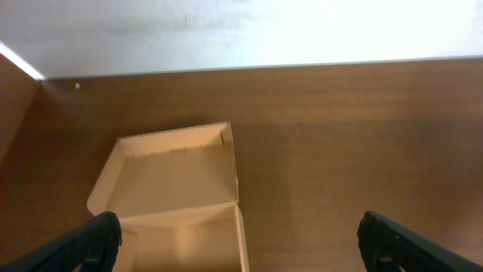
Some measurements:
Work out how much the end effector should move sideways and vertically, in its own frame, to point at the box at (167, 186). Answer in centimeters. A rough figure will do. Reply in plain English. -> Aligning the claw with the box at (167, 186) in the tool frame takes 12 centimeters to the left and 16 centimeters down.
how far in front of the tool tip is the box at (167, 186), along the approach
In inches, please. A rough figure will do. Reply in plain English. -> The axial distance from the jaws to the box at (167, 186) is 9 inches.
